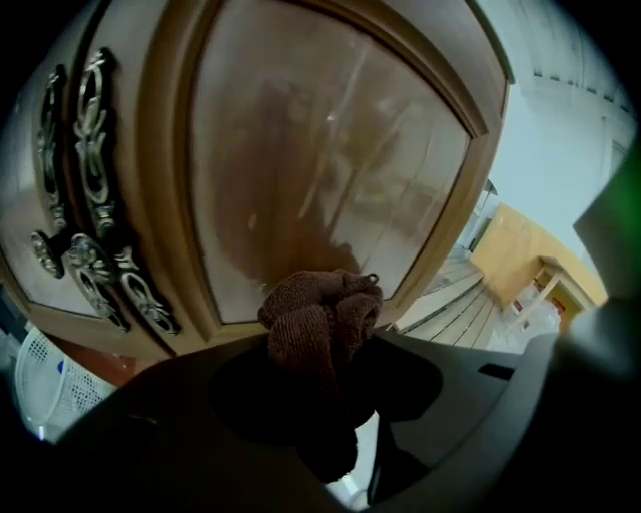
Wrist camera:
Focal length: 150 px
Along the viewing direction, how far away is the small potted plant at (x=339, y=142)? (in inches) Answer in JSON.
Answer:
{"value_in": null}
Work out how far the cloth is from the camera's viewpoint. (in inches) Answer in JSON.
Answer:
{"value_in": 2.8}
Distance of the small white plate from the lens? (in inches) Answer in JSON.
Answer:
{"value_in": null}
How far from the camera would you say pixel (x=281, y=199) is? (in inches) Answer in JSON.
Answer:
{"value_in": 2.6}
